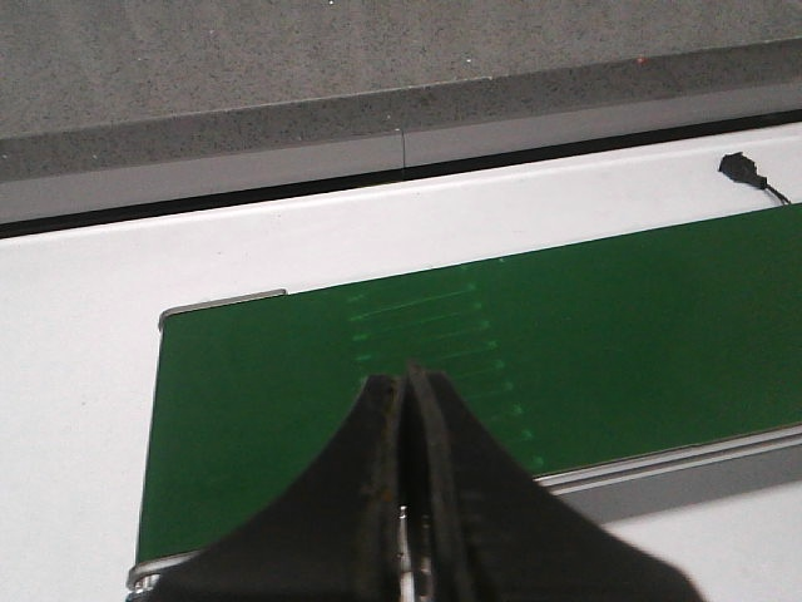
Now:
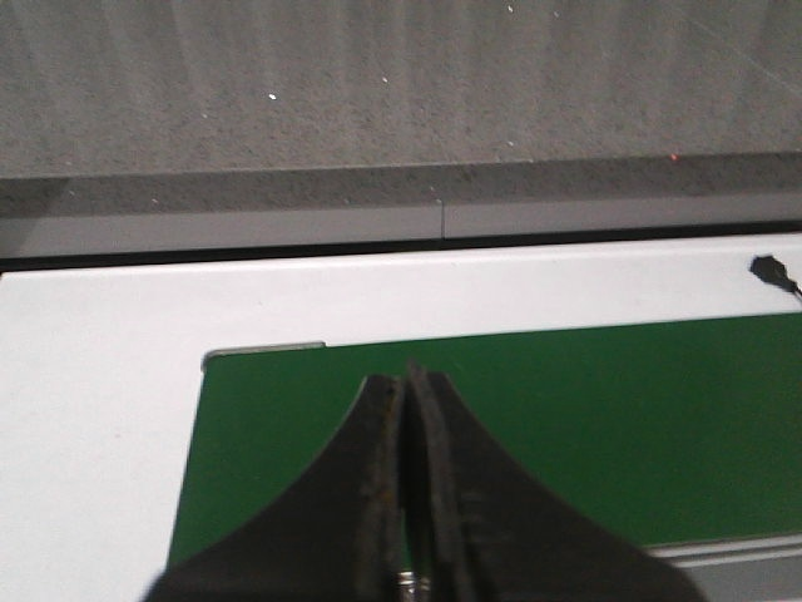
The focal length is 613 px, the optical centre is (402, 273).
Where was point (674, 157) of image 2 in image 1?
[640, 60]
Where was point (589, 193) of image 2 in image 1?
[553, 106]
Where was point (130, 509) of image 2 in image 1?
[107, 476]
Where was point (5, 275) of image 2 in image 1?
out of view
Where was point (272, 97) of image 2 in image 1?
[211, 31]
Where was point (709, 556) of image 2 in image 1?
[688, 463]
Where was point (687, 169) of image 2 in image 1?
[652, 71]
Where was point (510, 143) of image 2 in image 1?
[468, 60]
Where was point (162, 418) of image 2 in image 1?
[130, 381]
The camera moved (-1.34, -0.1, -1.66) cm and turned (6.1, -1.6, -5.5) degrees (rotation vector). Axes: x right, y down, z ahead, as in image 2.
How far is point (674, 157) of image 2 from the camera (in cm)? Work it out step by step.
In image 1: (640, 60)
Lens distortion: small
Without the rotation = (640, 60) rotated by (-6.1, 1.6, 5.5) degrees = (669, 153)
Shift in x = 669 - 674 = -5 px, too small to triangulate
Depth by eye ≈ 54.3 cm
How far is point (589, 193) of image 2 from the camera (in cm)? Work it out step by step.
In image 1: (553, 106)
Lens distortion: small
Without the rotation = (553, 106) rotated by (-6.1, 1.6, 5.5) degrees = (580, 189)
Shift in x = 580 - 589 = -9 px, too small to triangulate
Depth by eye ≈ 56.5 cm
